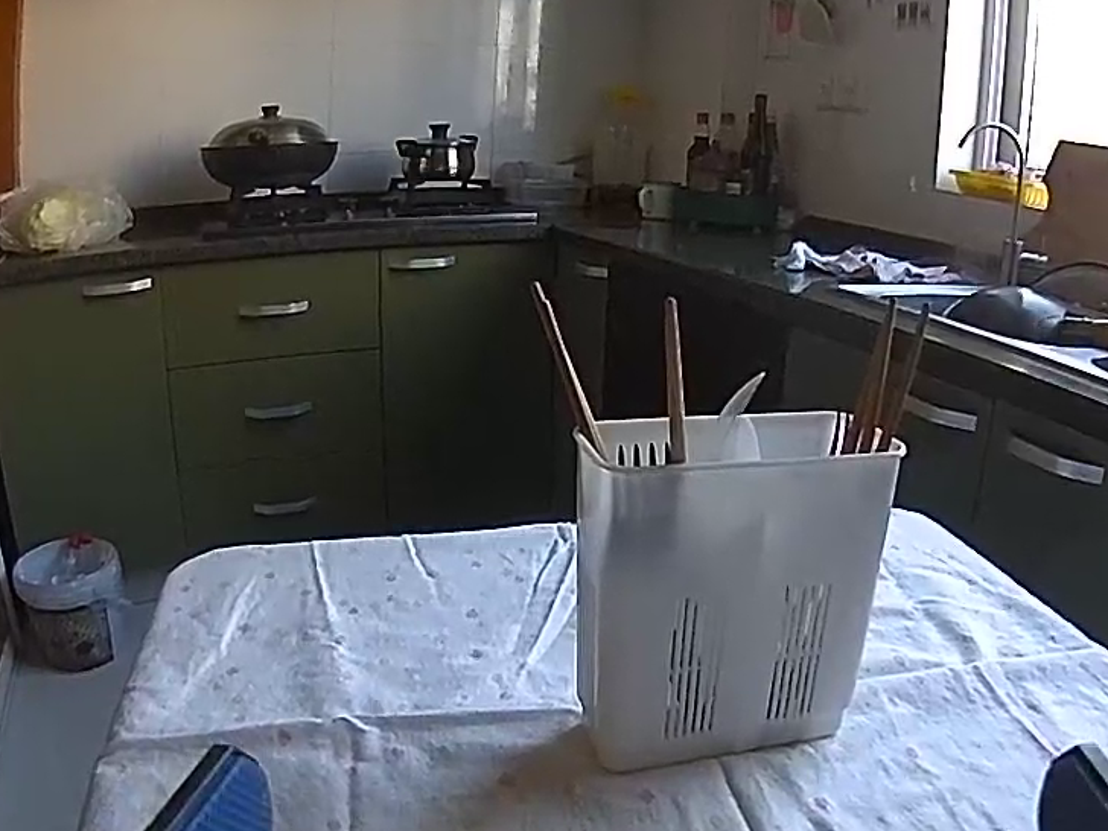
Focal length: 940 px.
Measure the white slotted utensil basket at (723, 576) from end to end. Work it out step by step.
True size: about 16.2 cm
Edges: (740, 416), (740, 749)
Apparent size = 749 - 416 = 333 px
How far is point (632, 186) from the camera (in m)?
2.501
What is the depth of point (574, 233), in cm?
191.6
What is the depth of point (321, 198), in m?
2.046
